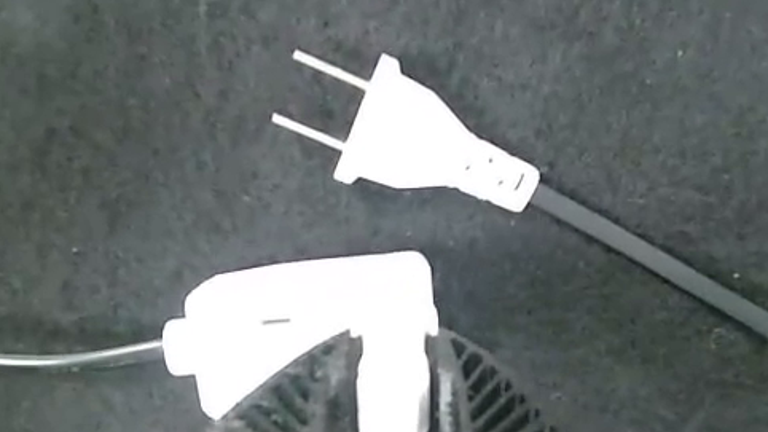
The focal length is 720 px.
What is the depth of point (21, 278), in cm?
16.0
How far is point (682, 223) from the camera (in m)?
0.149
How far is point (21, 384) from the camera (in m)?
0.167
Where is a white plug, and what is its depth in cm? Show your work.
Pixel: (407, 142)
Edge pixels: (370, 181), (435, 96)
Apparent size = √((435 - 370)² + (181 - 96)²) = 107 px
Real size ≈ 2.1 cm
Distance from the camera = focal length × real size / apparent size = 720 × 2.1 / 107 = 14.1 cm
